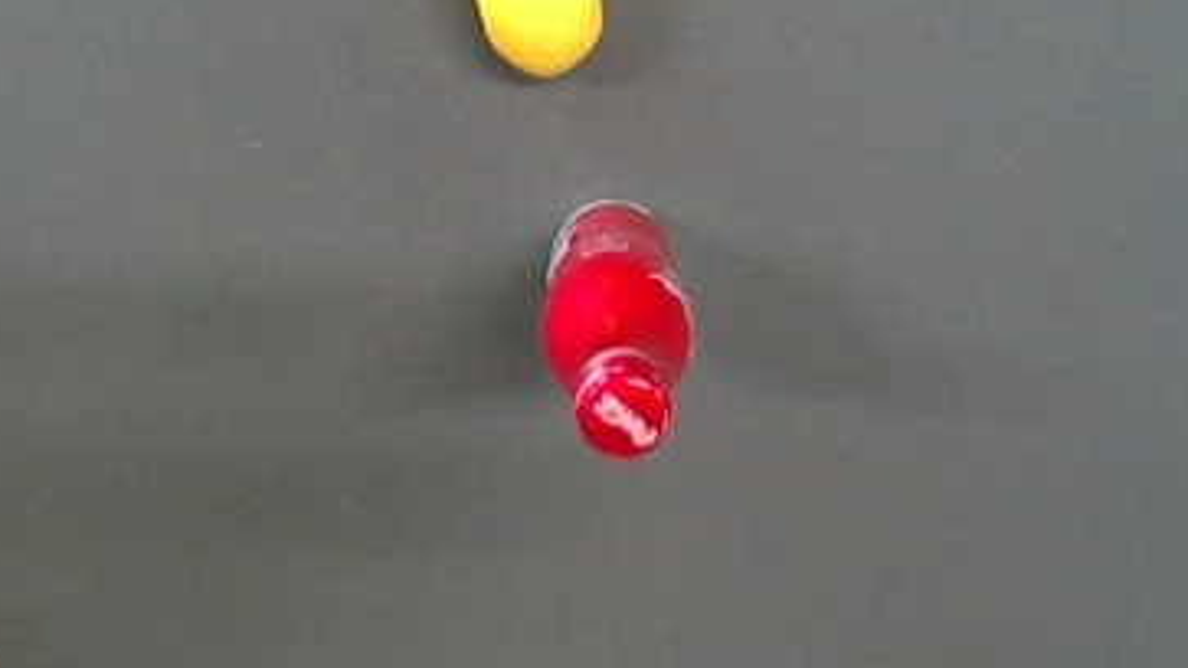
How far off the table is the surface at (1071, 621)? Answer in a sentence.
Its height is 0 mm.
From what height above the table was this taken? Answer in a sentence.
The camera is at 515 mm.
